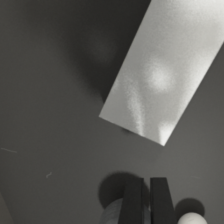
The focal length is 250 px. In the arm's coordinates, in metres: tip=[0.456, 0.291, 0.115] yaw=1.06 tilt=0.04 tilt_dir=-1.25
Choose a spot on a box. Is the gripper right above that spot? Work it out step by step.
Box: pixel (168, 64)
Spot straight below the gripper: (148, 153)
Gap right in the picture: about 0.014 m
Gap up in the picture: about 0.072 m
Picture right, in the arm's axes = (cos(yaw), sin(yaw)) = (cos(1.06), sin(1.06)) = (0.489, 0.872)
Picture up, in the arm's axes = (-sin(yaw), cos(yaw)) = (-0.872, 0.489)
Move = gap right * picture right + gap up * picture up = 0.014 * (0.489, 0.872) + 0.072 * (-0.872, 0.489) = (-0.056, 0.047) m
New position = tip + move = (0.456, 0.291) + (-0.056, 0.047) = (0.400, 0.338) m
Length of the move = sqrt((-0.056)^2 + 0.047^2) = 0.073 m
Lined up (within 0.02 m)? 0.073 >= 0.02, so no
